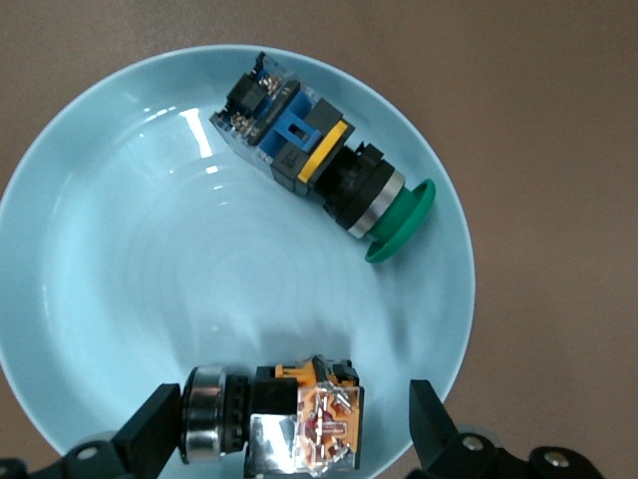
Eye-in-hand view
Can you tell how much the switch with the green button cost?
I can't tell its price from the photo.

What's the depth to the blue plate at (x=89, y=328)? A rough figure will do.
Its depth is about 162 mm.

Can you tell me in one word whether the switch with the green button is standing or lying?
Lying

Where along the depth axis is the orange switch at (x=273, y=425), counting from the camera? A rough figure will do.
Looks like 137 mm.

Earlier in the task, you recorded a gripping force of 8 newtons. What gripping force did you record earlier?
I recorded a gripping force of 8 newtons.

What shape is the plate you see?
The plate is round.

